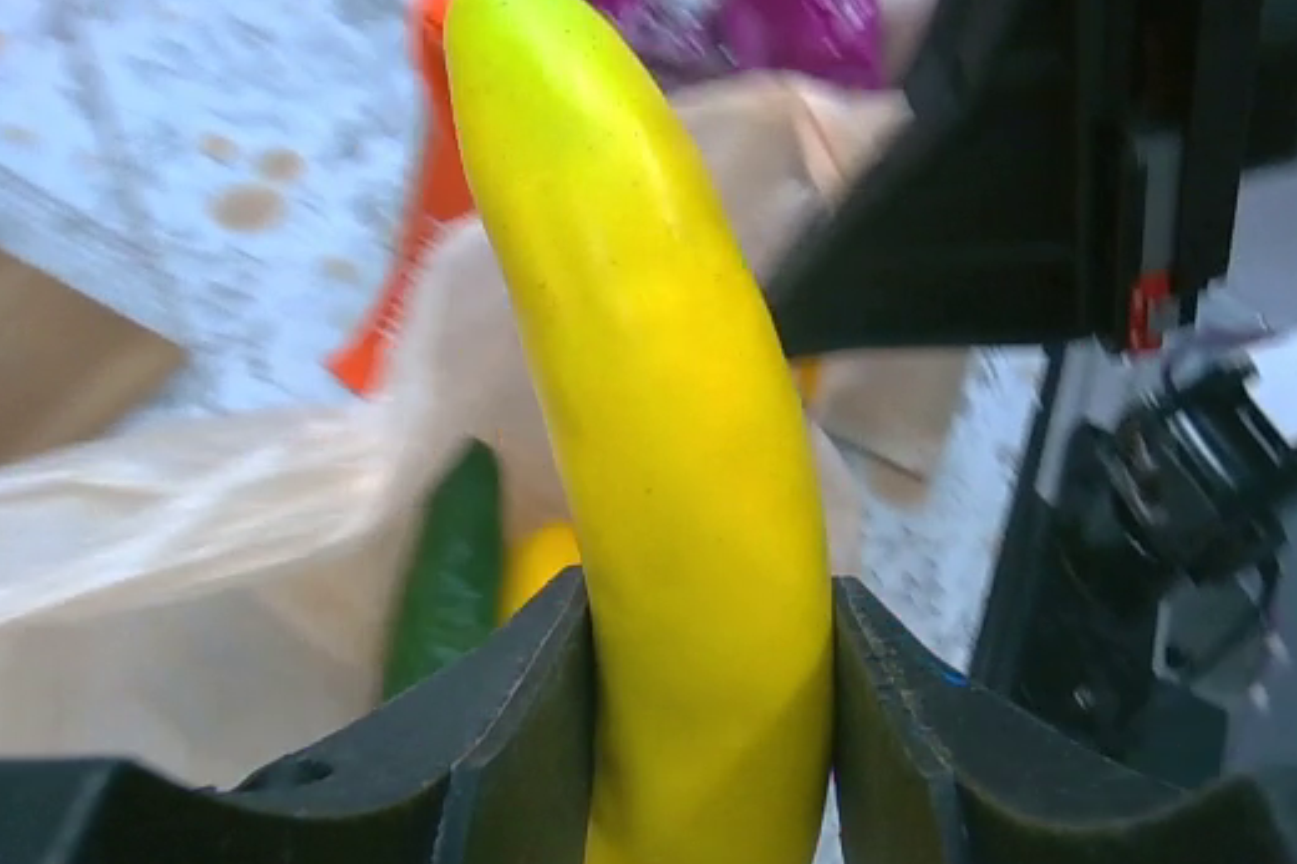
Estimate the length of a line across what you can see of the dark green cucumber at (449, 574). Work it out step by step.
Physical span ≈ 3.5 cm
Opposite edges: (410, 564), (499, 587)
Apparent span = √((499 - 410)² + (587 - 564)²) = 92 px
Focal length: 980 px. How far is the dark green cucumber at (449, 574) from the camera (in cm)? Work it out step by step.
Distance = focal length · physical span / apparent span = 980 · 3.5 / 92 = 37.3 cm
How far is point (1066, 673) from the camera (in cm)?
50.2
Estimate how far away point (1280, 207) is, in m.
0.654
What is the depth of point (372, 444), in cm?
28.2
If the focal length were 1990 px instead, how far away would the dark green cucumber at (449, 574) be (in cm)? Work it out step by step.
Distance = focal length · physical span / apparent span = 1990 · 3.5 / 92 = 75.7 cm
